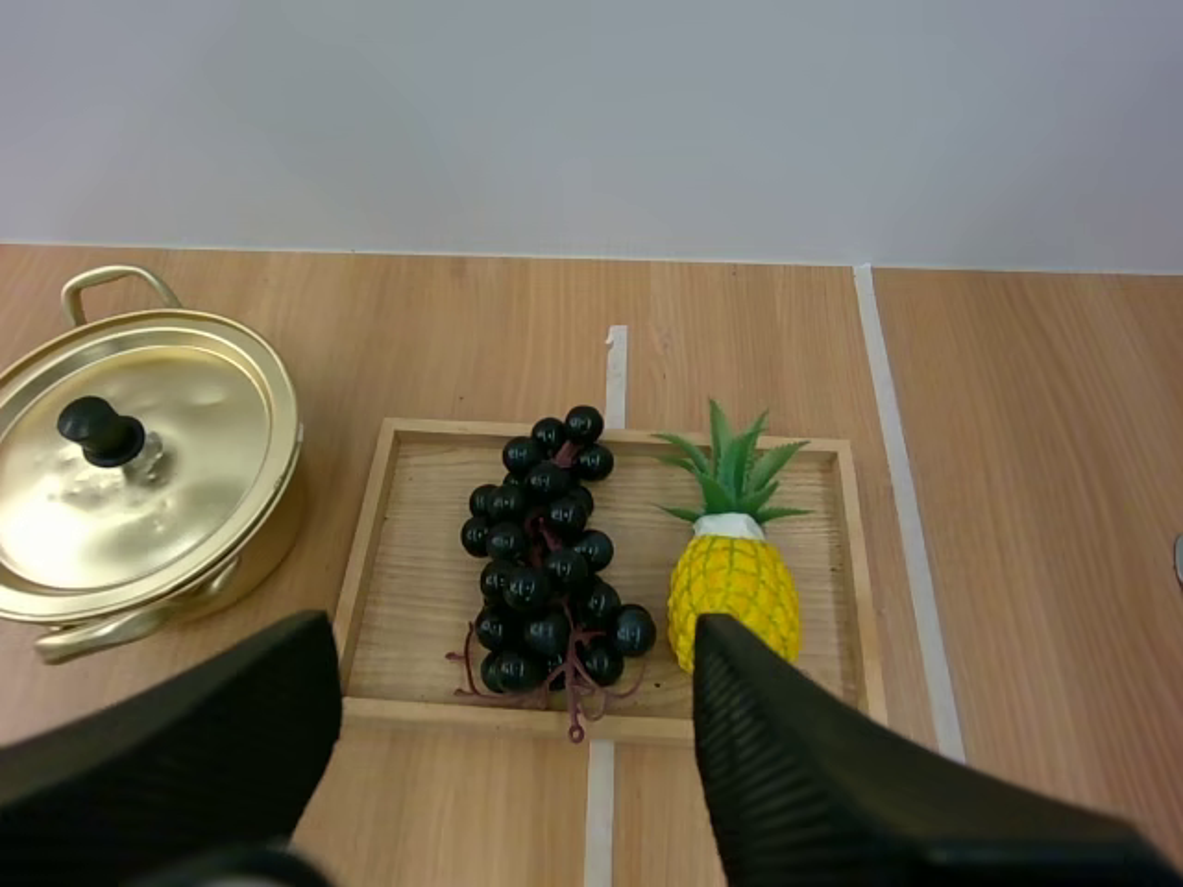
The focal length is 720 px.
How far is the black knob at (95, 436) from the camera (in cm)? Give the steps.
Real size: about 2.2 cm
Opposite edges: (83, 450), (117, 413)
Size in pixels = sqrt((117 - 83)^2 + (450 - 413)^2) = 50 px
Depth = focal length * real size / size in pixels = 720 * 2.2 / 50 = 31.7 cm
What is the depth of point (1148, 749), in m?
0.337
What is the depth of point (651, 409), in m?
0.434
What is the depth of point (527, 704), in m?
0.337
